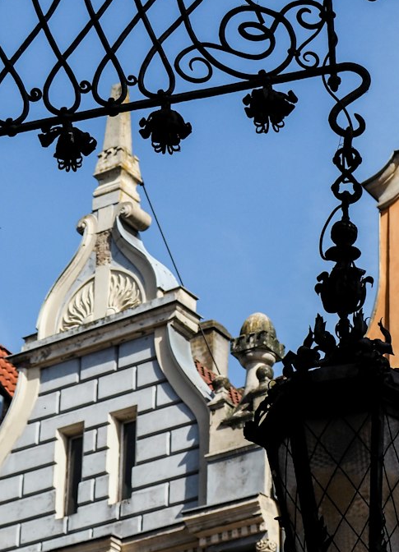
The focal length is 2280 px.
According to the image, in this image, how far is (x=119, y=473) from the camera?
68.7 ft

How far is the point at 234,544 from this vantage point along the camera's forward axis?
1932 cm

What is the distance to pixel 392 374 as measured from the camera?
7359 millimetres

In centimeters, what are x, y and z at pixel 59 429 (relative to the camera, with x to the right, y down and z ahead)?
(-132, 145, 2163)

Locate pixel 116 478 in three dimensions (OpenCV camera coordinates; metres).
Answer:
(-0.76, 1.85, 20.85)

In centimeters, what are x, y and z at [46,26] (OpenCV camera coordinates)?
(-48, -78, 715)

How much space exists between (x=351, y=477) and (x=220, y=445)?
12.9 meters

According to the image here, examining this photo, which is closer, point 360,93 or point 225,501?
point 360,93

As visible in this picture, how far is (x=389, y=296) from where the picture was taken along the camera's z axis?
1971cm

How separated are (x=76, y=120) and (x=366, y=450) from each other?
140 cm

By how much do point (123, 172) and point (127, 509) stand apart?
3.96 m

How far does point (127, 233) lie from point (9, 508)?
2924mm

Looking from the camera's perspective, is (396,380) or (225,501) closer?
(396,380)

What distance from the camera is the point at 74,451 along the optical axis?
21655mm

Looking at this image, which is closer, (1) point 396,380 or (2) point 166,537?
(1) point 396,380

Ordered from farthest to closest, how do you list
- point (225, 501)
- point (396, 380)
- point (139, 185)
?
point (139, 185), point (225, 501), point (396, 380)

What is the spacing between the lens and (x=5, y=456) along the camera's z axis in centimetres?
2196

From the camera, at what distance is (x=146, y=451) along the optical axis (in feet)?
68.0

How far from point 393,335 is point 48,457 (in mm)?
3996

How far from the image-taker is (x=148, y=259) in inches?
857

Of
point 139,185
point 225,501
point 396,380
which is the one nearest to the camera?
point 396,380

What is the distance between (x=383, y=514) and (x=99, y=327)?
575 inches

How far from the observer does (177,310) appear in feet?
69.5
